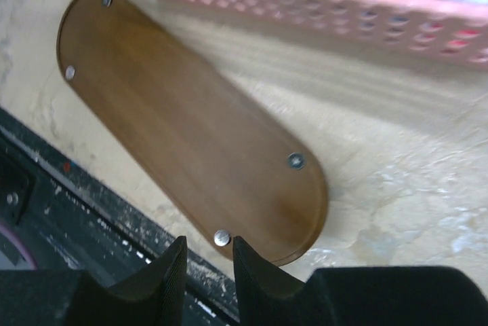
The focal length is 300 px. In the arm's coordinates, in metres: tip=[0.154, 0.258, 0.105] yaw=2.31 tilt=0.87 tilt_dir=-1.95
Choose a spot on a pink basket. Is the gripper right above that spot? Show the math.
Pink basket: pixel (440, 30)
Where the gripper would land: (256, 219)
Gap right in the image ≈ 0.101 m
Gap up in the image ≈ 0.097 m
Image right, in the arm's axes = (cos(yaw), sin(yaw)) = (cos(2.31), sin(2.31)) = (-0.674, 0.739)
Image up, in the arm's axes = (-sin(yaw), cos(yaw)) = (-0.739, -0.674)
Move = gap right * image right + gap up * image up = 0.101 * (-0.674, 0.739) + 0.097 * (-0.739, -0.674) = (-0.140, 0.009) m
New position = tip + move = (0.154, 0.258) + (-0.140, 0.009) = (0.014, 0.267) m
Distance to move = sqrt((-0.140)^2 + 0.009^2) = 0.140 m
Lined up (within 0.02 m)? 0.140 >= 0.02, so no
